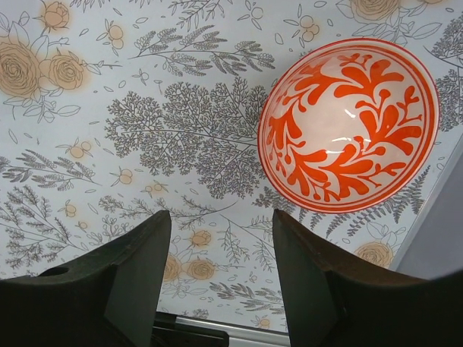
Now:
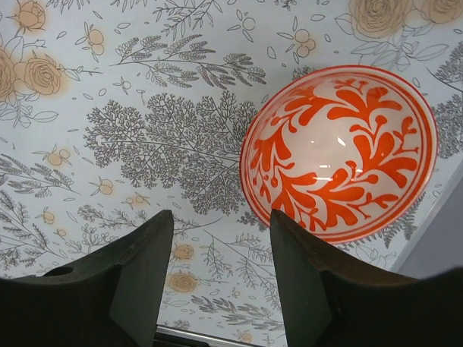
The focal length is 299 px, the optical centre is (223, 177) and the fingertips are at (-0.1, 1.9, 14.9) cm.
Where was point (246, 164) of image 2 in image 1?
[262, 139]
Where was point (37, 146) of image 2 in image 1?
[60, 139]
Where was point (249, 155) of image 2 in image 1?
[265, 130]
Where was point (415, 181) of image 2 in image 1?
[421, 146]
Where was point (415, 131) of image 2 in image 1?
[418, 99]
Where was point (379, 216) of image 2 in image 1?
[389, 183]
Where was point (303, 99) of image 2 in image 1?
[311, 78]
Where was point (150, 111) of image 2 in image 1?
[167, 100]
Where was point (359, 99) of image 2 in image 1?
[363, 75]
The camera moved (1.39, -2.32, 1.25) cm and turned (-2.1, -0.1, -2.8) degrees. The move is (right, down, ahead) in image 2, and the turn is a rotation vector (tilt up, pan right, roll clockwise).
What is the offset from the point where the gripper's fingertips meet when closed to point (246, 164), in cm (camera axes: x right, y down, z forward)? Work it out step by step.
Match in image 1: (262, 139)
Lens distortion: small
Without the rotation = (262, 139) rotated by (2.1, 0.1, 2.8) degrees = (265, 130)
Parallax in y = 130 - 164 = -34 px
Pixels from centre = 130 - 177 = -47 px
Depth = (focal length * move down - pixels from centre * move ahead) / parallax = (299 * (-2.32) - (-47) * 1.25) / (-34) = (-693.68 - (-58.75)) / (-34) = -634.93 / (-34) = 18.7 cm
Right of the camera = (x - centre x) * depth / focal length = (246 - 223) * 18.7 / 299 = 1.4 cm
Down from the camera = (y - centre y) * depth / focal length = (164 - 177) * 18.7 / 299 = -0.8 cm
Offset = (right, down, depth) - fingertips = (1.4, -0.8, 18.7) - (-0.1, 1.9, 14.9) = (1.5, -2.7, 3.8) cm
Would the fingertips close on that exact spot? no
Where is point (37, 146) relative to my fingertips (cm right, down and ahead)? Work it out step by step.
Match in image 1: (60, 139)
Lens distortion: small
Without the rotation = (60, 139) rotated by (2.1, 0.1, 2.8) degrees = (62, 120)
Parallax in y = 120 - 146 = -26 px
Pixels from centre = 120 - 177 = -57 px
Depth = (focal length * move down - pixels from centre * move ahead) / parallax = (299 * (-2.32) - (-57) * 1.25) / (-26) = (-693.68 - (-71.25)) / (-26) = -622.43 / (-26) = 23.9 cm
Right of the camera ≈ -15.0 cm
Down from the camera ≈ -2.6 cm
Offset = (right, down, depth) - fingertips = (-15.0, -2.6, 23.9) - (-0.1, 1.9, 14.9) = (-14.9, -4.5, 9.0) cm
Would the fingertips close on that exact spot? no
